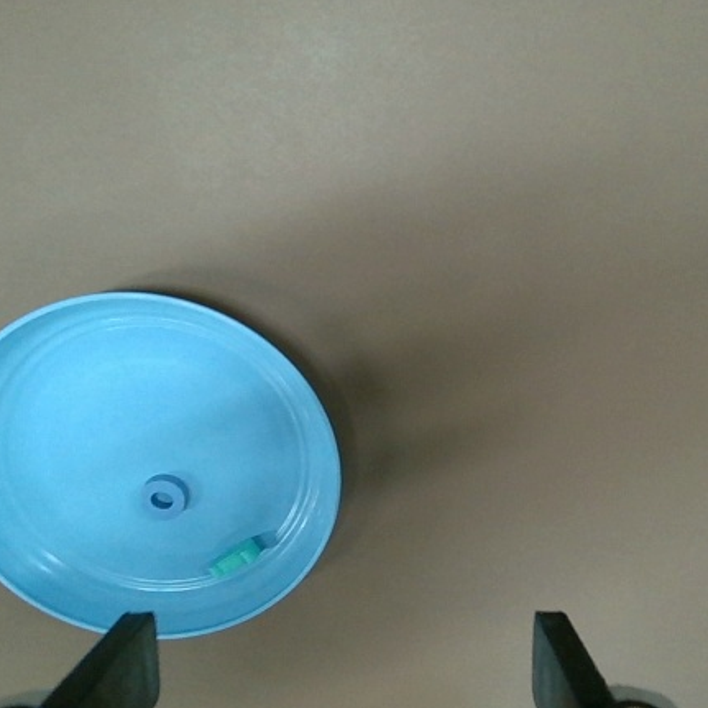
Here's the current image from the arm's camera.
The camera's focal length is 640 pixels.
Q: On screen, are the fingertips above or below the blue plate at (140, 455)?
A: below
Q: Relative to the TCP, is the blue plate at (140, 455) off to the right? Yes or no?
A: no
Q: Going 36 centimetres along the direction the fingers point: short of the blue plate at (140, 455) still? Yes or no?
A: no
